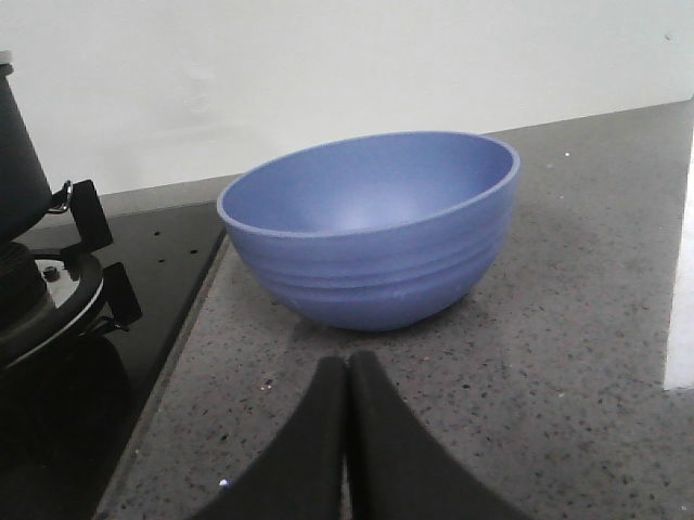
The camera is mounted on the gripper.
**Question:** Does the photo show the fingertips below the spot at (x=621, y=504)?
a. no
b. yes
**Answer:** a

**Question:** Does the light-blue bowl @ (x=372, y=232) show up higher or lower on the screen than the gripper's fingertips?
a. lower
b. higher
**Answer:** b

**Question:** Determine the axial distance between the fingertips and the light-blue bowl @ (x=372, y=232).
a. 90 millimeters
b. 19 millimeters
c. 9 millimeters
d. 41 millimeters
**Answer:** a

